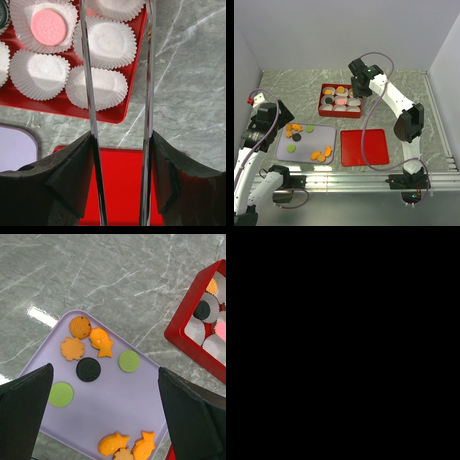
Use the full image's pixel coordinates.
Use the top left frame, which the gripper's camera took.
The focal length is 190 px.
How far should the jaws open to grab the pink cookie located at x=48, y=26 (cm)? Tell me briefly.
The pink cookie located at x=48, y=26: about 4.7 cm.

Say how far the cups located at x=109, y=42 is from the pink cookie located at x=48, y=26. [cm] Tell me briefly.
Looks like 8.2 cm.

